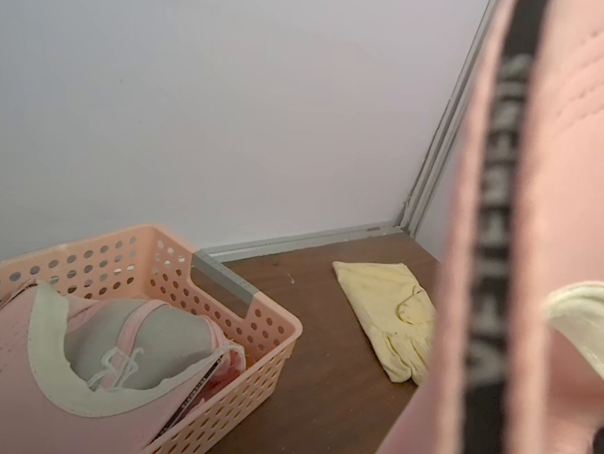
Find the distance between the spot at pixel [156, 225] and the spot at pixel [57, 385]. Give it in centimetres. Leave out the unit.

17.1

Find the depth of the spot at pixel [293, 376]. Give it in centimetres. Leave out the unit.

52.4

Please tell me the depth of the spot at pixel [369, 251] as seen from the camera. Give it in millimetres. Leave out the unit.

768

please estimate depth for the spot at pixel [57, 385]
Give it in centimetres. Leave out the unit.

43.5

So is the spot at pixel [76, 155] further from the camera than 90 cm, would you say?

no

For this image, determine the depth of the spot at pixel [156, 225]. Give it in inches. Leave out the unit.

21.7

